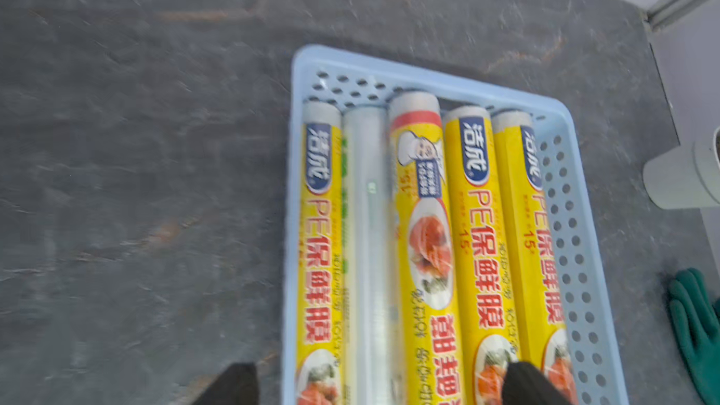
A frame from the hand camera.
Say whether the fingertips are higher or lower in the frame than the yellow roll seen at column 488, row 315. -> Lower.
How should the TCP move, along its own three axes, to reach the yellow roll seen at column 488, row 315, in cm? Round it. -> Right 8cm; down 9cm; forward 11cm.
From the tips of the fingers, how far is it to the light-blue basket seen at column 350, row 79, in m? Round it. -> 0.20m.
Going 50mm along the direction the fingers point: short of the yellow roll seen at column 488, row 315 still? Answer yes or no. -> Yes.
